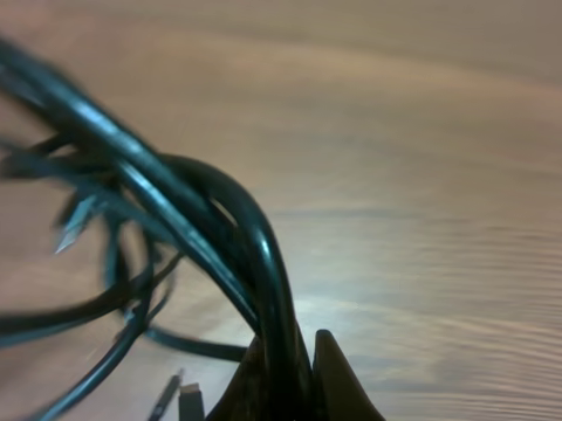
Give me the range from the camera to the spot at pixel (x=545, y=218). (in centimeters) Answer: Depth: 46.4 centimeters.
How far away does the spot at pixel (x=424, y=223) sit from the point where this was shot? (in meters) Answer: 0.460 meters, roughly.
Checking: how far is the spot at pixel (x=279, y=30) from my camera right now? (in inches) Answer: About 22.2 inches from the camera.
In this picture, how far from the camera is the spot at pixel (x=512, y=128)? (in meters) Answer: It's 0.515 meters away.
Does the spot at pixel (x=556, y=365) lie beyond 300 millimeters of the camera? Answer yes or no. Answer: Yes
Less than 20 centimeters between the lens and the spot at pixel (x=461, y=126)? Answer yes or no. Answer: No
